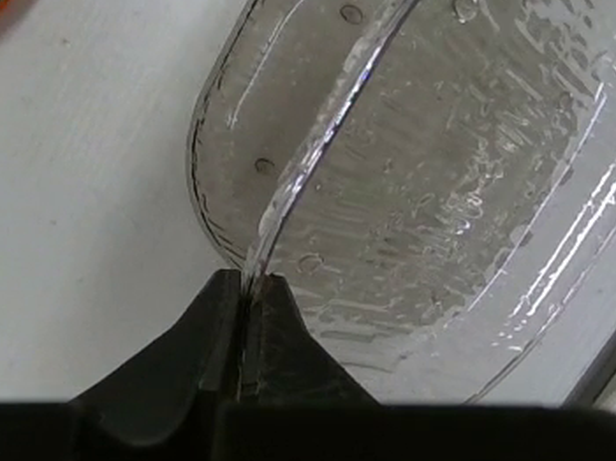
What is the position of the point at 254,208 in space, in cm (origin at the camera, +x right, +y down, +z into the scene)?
(-2.1, -0.9, 27.1)

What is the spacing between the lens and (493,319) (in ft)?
0.766

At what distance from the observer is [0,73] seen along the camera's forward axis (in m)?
0.226

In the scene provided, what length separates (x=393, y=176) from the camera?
7.41 inches

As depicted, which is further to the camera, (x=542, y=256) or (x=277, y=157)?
(x=277, y=157)

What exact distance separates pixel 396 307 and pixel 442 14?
8.4 centimetres

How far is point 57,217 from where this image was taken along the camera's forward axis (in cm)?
24.8

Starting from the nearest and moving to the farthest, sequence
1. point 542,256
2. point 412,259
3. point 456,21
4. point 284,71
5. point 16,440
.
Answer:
1. point 16,440
2. point 456,21
3. point 412,259
4. point 542,256
5. point 284,71

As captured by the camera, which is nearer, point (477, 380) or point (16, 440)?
point (16, 440)

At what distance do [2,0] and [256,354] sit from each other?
15.8 cm

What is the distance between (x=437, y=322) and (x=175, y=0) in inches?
5.50

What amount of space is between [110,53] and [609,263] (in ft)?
0.819

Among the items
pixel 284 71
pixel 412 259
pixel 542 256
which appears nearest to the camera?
pixel 412 259

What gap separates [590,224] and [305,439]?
0.232 m

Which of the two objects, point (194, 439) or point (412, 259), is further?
point (412, 259)

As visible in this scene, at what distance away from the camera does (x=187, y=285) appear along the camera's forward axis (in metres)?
0.273

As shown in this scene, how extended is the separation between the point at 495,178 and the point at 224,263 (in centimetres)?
11.5

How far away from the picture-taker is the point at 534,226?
0.737ft

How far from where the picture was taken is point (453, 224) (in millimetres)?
205

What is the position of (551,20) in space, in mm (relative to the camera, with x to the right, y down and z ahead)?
(67, -58, 190)

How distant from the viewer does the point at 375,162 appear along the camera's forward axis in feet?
0.603

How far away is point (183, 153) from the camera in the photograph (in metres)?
0.255

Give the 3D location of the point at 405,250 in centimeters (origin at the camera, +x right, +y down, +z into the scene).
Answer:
(2.8, 0.6, 20.0)
